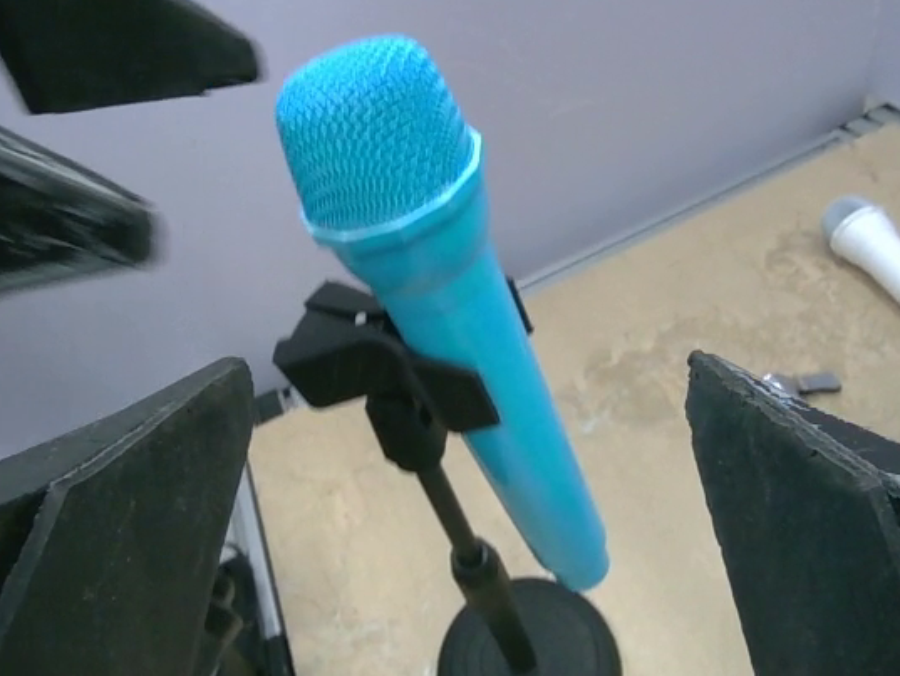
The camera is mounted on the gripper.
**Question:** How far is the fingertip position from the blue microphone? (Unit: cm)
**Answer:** ~6.2 cm

